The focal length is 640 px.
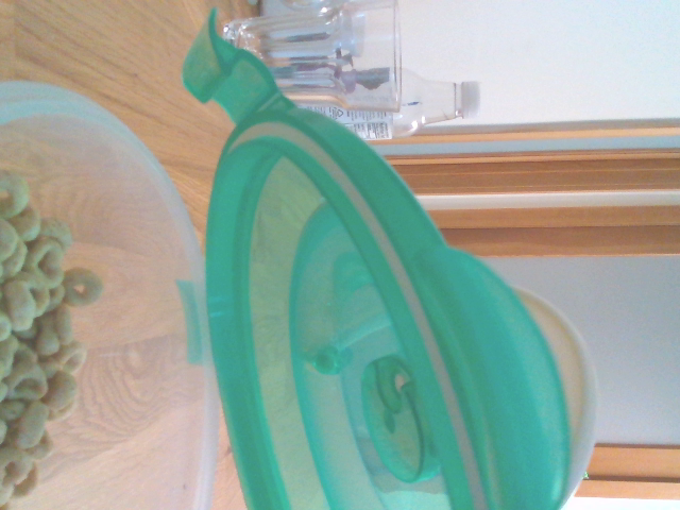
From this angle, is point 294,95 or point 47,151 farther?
point 294,95

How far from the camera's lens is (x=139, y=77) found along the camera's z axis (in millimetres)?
371

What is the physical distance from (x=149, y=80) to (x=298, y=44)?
0.16 m

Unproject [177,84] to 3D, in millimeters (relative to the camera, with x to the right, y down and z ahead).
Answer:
(-106, -108, 422)

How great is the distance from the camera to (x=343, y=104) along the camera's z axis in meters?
0.52

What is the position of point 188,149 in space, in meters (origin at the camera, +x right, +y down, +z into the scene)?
(-0.103, -0.068, 0.437)

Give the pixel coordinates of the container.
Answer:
[75, 320]

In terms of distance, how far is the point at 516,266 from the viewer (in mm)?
2655

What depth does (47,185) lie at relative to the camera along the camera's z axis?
0.926 ft

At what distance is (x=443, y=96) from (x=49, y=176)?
0.44 meters

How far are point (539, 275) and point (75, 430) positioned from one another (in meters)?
2.51

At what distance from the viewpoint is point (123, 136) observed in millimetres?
350

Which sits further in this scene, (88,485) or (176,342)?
(176,342)

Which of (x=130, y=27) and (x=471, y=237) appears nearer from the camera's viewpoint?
(x=130, y=27)

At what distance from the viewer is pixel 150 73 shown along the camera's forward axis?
384 millimetres

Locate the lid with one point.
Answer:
(361, 351)

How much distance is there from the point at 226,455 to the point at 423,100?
0.37m

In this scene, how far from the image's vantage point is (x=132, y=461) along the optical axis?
0.35 meters

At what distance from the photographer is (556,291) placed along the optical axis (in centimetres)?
260.3
